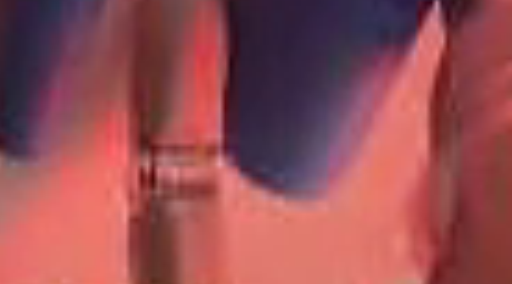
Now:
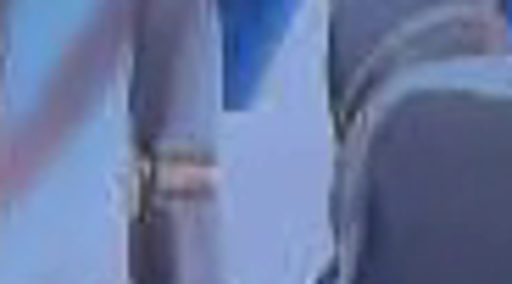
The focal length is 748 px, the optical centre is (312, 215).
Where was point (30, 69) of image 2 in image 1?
out of view
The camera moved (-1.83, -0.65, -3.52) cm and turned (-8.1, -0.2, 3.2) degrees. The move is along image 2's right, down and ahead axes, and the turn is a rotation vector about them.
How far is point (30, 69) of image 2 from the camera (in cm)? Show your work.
Match in image 1: out of view, so can't triangulate
Depth ≈ 11.7 cm
